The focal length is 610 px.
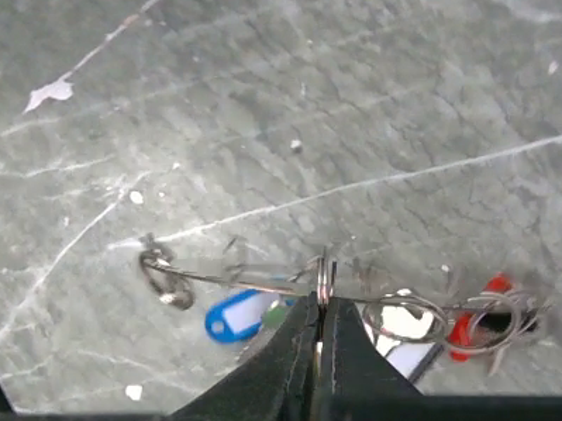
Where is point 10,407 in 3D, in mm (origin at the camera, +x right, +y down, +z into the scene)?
(-156, 115, 370)

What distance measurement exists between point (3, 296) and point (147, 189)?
11.1 centimetres

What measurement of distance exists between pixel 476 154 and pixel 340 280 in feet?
0.302

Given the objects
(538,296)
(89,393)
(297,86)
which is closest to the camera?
(538,296)

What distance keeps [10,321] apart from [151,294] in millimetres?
93

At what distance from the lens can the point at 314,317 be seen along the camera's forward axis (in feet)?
0.429

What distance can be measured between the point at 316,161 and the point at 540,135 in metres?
0.111

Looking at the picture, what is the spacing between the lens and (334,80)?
1.032ft

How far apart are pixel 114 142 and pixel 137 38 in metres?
0.059

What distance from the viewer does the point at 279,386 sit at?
8.9 cm

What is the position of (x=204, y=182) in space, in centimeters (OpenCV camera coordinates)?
(-4.0, -1.5, 33.5)

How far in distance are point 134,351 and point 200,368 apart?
0.040 m

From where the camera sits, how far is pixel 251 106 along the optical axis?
0.329m

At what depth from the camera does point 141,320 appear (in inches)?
13.50

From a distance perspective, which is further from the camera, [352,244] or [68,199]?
[68,199]

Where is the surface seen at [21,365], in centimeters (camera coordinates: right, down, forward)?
(-14.8, 9.0, 36.7)

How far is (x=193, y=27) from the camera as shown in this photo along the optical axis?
1.125ft

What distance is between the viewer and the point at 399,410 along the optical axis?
3.5 cm

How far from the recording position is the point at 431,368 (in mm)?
289

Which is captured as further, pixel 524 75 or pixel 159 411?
pixel 159 411

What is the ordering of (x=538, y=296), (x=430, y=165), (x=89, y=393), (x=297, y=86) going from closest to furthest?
(x=538, y=296)
(x=430, y=165)
(x=297, y=86)
(x=89, y=393)

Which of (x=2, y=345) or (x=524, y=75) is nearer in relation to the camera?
(x=524, y=75)

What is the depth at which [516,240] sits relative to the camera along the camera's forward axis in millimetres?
280
